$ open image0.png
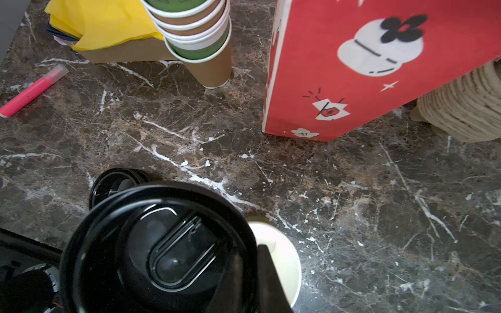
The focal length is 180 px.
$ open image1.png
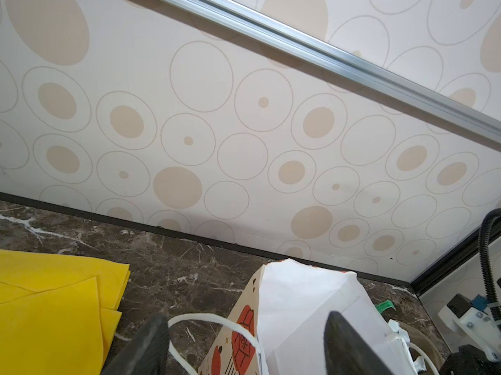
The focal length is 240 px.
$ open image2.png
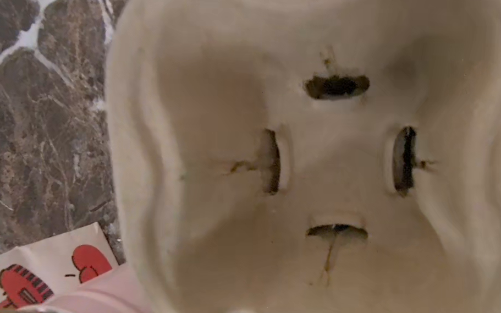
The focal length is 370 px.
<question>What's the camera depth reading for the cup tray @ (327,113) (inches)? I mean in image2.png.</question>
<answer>4.9</answer>
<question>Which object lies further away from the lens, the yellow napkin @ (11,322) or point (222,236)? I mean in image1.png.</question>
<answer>point (222,236)</answer>
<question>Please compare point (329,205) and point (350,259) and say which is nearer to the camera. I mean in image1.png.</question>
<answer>point (329,205)</answer>
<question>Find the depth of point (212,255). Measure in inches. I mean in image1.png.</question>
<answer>21.1</answer>
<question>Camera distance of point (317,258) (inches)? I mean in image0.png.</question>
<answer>10.5</answer>
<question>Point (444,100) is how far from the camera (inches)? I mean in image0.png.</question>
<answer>8.6</answer>
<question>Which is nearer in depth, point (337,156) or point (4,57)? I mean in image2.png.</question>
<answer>point (337,156)</answer>
